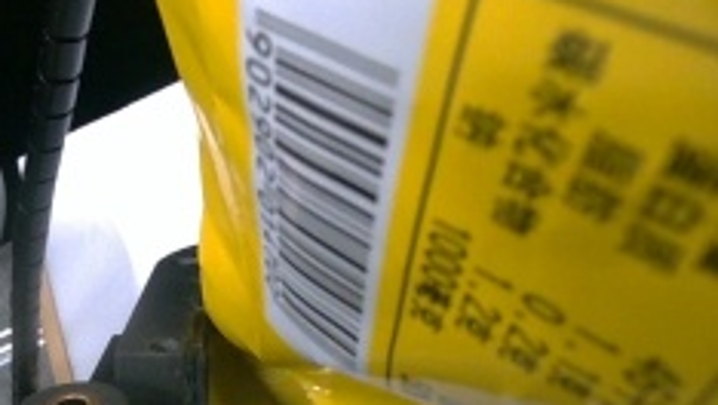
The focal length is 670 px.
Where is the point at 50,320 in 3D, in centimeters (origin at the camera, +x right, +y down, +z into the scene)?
(-12.7, 4.9, 26.1)

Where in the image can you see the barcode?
(323, 173)

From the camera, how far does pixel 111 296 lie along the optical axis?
0.866 feet

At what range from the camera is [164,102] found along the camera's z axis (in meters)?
0.358

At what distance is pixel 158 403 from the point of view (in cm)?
7.4

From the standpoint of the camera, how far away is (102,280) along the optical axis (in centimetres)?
27.2

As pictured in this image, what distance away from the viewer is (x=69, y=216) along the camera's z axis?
1.008 feet

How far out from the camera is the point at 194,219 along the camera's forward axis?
0.288 m

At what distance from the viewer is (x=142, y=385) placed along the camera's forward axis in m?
0.074

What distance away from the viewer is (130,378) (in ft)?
0.245
